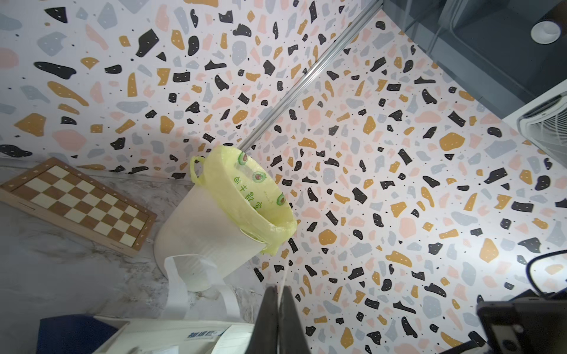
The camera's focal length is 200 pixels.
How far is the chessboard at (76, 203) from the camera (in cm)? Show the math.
Real span ≈ 12.4 cm
Opposite edges: (66, 229), (88, 177)
Apparent span = √((88 − 66)² + (229 − 177)²) = 56 px
Depth = focal length × real span / apparent span = 200 × 12.4 / 56 = 44.3 cm
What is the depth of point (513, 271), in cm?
54.1
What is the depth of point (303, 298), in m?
0.73
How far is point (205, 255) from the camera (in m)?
0.45
